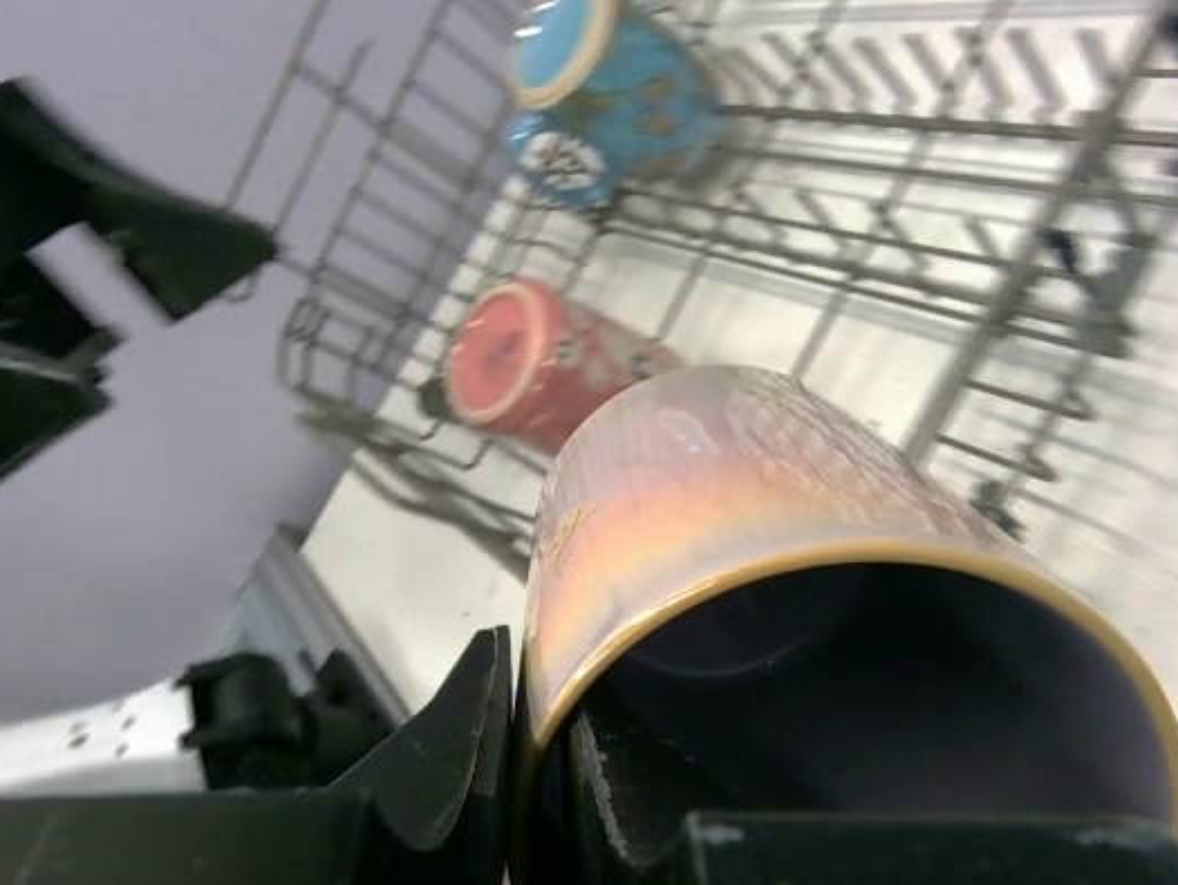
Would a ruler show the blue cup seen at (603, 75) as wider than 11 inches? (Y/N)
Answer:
N.
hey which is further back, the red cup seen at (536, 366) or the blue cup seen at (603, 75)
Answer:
The blue cup.
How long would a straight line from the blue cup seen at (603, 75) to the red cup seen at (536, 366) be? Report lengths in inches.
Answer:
Roughly 7.7 inches.
